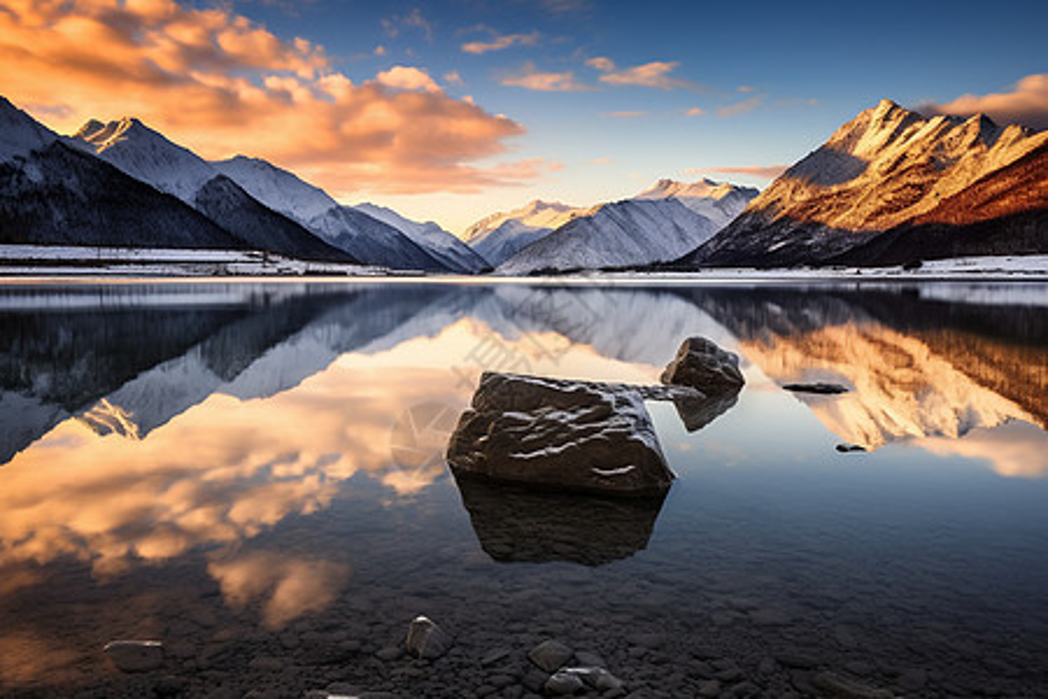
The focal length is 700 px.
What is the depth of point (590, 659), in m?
6.36
